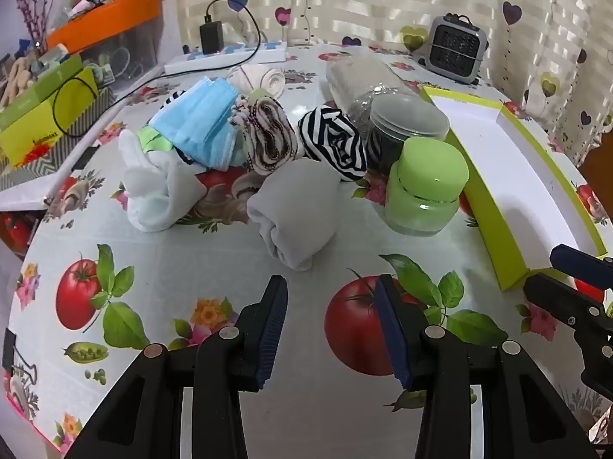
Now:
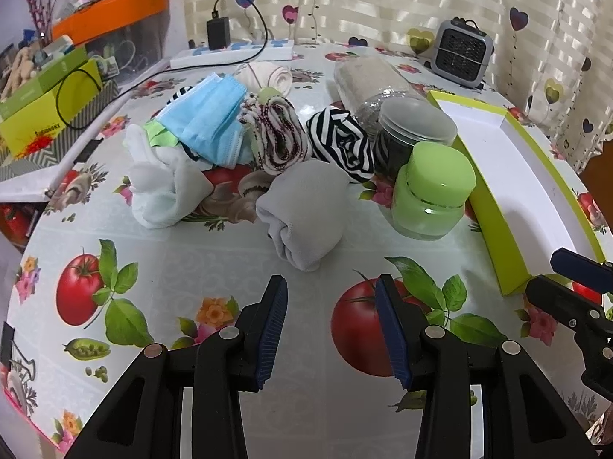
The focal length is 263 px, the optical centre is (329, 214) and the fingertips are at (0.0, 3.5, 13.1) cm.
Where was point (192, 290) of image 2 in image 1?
[187, 291]
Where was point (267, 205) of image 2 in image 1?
[257, 205]
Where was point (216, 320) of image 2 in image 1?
[210, 321]
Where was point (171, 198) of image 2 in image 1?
[165, 201]
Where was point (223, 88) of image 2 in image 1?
[214, 91]
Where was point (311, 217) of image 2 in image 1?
[301, 216]
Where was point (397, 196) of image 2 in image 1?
[389, 192]
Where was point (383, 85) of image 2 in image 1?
[374, 83]
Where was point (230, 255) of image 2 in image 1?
[223, 256]
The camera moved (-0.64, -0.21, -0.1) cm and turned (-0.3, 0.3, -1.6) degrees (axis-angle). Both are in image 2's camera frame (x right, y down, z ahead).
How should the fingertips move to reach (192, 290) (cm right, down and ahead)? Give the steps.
Same point in image 1: (187, 291)
Lens distortion: too large to triangulate
Depth by eye ≈ 15.5 cm
Right of the camera ≈ -9.2 cm
Down from the camera ≈ 5.1 cm
From the fingertips = (right, down, depth) − fingertips = (-9.2, 5.1, 15.5) − (0.0, 3.5, 13.1) = (-9.2, 1.6, 2.4) cm
Would the fingertips close on that exact spot? no
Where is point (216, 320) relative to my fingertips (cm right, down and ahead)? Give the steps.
Same point in image 1: (210, 321)
Lens distortion: too large to triangulate
Depth by eye ≈ 14.5 cm
Right of the camera ≈ -7.1 cm
Down from the camera ≈ 6.7 cm
From the fingertips = (right, down, depth) − fingertips = (-7.1, 6.7, 14.5) − (0.0, 3.5, 13.1) = (-7.1, 3.2, 1.4) cm
Would the fingertips close on that exact spot? no
